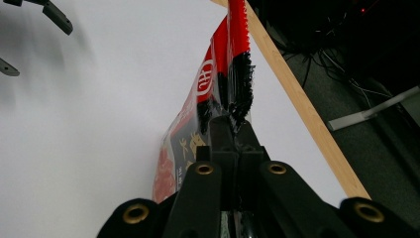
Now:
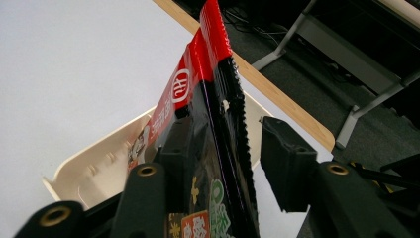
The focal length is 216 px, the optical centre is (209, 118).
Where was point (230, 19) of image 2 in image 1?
[324, 61]
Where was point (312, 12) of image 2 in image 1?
out of view
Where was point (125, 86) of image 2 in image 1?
hidden
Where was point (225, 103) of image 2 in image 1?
on the gripper
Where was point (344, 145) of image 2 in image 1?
out of view
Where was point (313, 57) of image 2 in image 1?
[408, 131]
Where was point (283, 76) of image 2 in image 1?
[364, 144]
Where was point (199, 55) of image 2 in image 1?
moved
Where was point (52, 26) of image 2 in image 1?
[179, 97]
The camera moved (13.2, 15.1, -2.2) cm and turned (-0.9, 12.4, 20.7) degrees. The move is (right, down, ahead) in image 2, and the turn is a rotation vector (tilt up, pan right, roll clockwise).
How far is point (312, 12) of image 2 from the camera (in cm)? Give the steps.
Match in image 1: out of view, so can't triangulate
Depth by eye ≈ 148.7 cm
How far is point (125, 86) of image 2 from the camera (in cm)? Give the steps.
Match in image 1: hidden, so can't triangulate
Depth by eye ≈ 35.0 cm
